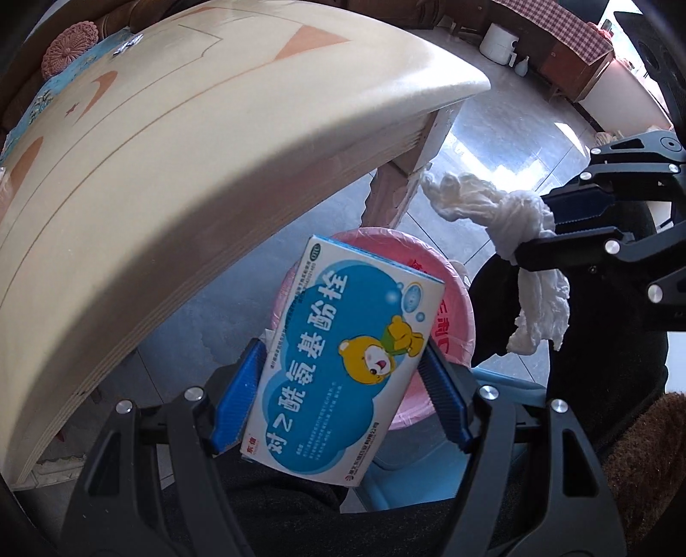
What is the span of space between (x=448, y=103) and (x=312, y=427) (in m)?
0.303

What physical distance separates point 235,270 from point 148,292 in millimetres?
462

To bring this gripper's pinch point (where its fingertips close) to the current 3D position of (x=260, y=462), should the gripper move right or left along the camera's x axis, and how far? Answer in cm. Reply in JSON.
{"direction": "left", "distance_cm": 3.9}

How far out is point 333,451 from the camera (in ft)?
0.320

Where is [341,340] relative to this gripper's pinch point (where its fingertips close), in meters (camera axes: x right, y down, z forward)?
(0.000, -0.009, -0.029)

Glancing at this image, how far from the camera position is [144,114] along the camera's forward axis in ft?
0.515

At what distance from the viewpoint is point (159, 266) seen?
5.70 inches

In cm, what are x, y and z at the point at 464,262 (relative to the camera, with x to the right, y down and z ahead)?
(32.5, -3.5, 65.1)

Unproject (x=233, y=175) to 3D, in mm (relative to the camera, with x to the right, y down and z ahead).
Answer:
(-67, -61, 143)

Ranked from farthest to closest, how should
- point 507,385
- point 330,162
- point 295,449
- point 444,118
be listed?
point 507,385 > point 444,118 > point 330,162 > point 295,449

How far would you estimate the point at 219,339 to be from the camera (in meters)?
0.545

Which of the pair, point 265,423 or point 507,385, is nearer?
point 265,423

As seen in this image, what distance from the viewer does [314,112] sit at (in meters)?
0.160

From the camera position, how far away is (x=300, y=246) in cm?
62.9

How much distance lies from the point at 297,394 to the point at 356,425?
0.093ft

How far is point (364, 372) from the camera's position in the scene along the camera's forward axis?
0.101m

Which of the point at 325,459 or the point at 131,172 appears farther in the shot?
the point at 131,172

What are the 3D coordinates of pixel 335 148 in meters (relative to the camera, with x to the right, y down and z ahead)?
(-0.006, -0.097, 0.184)

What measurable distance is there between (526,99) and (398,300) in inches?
72.27

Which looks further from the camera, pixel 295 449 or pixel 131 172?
pixel 131 172

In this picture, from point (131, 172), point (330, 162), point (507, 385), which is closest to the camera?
point (131, 172)

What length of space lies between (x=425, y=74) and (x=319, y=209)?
491mm

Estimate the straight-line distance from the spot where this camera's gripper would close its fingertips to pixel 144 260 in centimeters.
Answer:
13.2

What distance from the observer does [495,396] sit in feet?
0.224

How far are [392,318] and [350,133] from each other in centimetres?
14.7

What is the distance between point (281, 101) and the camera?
16.2cm

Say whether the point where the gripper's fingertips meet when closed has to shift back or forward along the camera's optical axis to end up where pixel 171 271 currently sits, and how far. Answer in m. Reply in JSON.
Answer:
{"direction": "forward", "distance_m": 0.027}
